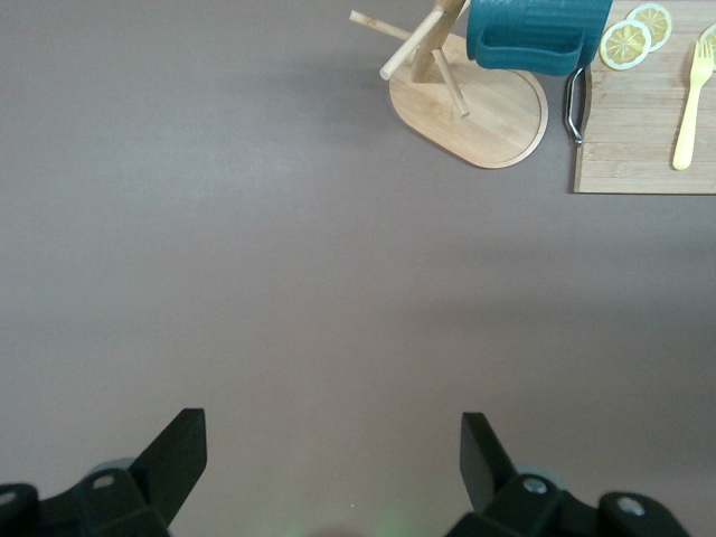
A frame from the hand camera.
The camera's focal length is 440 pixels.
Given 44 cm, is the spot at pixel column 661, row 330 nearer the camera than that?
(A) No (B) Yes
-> (A)
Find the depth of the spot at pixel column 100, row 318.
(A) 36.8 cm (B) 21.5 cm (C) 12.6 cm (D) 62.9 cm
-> (D)
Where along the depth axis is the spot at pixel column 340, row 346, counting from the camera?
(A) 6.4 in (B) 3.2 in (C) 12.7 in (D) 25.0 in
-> (D)
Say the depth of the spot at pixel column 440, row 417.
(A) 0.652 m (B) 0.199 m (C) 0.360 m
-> (A)
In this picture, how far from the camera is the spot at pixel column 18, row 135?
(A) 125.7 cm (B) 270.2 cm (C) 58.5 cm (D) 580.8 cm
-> (C)
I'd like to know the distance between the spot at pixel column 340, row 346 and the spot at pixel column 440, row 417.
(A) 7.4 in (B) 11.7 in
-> (A)
